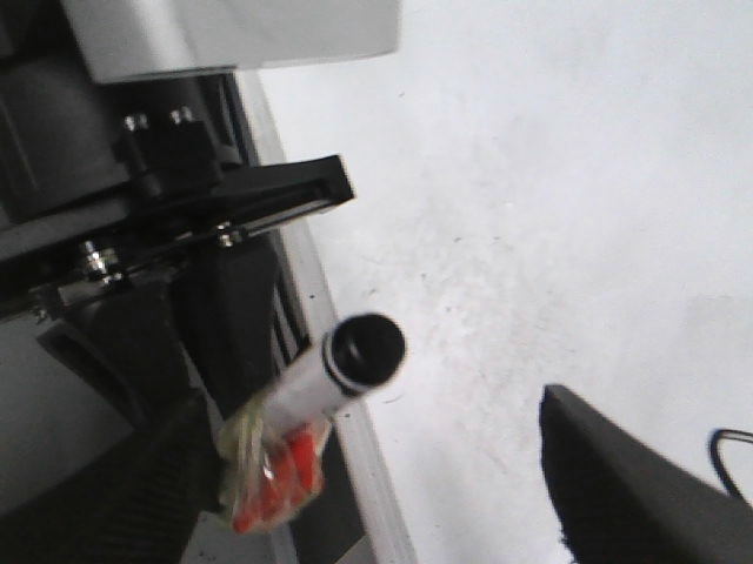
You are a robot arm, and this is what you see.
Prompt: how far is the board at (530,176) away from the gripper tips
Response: The fingertips are 0.216 m from the board at (530,176).

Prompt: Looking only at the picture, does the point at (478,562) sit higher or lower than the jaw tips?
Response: The point at (478,562) is lower in the picture.

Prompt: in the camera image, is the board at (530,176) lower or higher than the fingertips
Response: In the camera image, the board at (530,176) appears higher than the fingertips.

